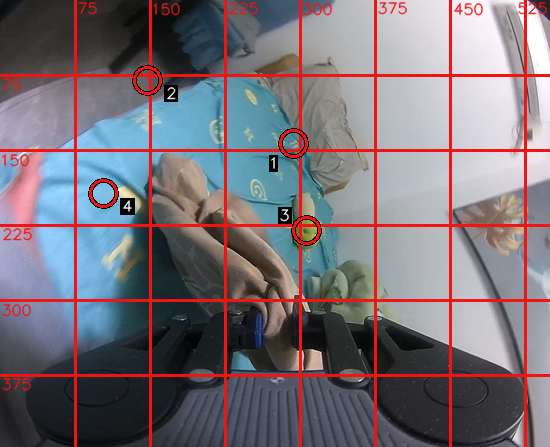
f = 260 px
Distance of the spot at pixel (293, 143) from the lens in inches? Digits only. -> 43.7
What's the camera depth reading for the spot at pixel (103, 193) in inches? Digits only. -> 10.5
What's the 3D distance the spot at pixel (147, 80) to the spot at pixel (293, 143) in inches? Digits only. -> 29.8
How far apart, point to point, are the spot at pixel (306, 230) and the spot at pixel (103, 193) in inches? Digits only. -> 27.1
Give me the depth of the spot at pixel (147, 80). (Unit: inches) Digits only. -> 35.0
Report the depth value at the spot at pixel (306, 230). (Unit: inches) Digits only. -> 34.6
